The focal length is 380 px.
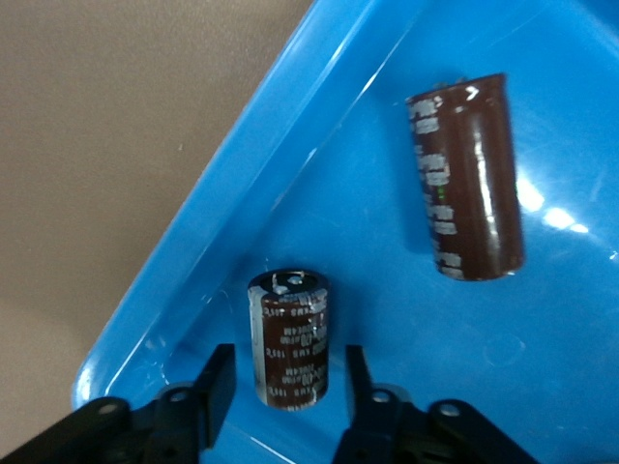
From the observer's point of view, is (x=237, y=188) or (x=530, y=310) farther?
(x=530, y=310)

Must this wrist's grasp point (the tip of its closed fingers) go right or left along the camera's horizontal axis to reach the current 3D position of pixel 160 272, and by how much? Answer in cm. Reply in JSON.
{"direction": "left", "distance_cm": 4.0}

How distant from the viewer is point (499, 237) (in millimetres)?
117

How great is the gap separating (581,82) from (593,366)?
11.6cm

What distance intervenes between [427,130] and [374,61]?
0.106 ft

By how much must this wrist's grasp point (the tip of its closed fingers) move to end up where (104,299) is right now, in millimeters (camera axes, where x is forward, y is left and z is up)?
(2, 82, 34)

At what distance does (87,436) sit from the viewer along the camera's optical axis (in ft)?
0.314

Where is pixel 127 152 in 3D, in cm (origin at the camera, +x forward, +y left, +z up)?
(14.7, 7.3, 3.3)

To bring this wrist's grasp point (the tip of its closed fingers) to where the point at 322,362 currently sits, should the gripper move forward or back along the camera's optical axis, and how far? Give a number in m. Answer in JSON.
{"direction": "back", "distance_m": 0.026}

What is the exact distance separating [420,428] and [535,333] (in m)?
0.080

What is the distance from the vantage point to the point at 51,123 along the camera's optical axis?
0.145m

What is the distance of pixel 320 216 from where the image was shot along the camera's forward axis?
0.479ft

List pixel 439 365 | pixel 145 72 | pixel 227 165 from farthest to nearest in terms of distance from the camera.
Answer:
pixel 439 365
pixel 145 72
pixel 227 165

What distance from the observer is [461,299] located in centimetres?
15.3

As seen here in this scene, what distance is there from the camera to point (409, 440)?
105 millimetres

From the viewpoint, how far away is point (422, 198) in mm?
143

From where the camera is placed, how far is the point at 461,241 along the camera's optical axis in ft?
0.392

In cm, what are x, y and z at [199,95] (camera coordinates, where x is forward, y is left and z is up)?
(13.9, 4.2, 5.2)

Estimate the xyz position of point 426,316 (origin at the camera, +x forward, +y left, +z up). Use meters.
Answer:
(0.157, -0.047, -0.034)

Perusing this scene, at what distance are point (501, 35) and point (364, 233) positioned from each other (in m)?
0.083

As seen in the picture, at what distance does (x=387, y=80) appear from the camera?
0.426ft

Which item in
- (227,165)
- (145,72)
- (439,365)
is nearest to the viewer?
(227,165)

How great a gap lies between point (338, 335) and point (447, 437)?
68 millimetres

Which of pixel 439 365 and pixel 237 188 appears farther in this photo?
pixel 439 365

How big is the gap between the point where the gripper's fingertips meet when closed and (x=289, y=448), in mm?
43

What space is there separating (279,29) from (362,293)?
0.342 ft
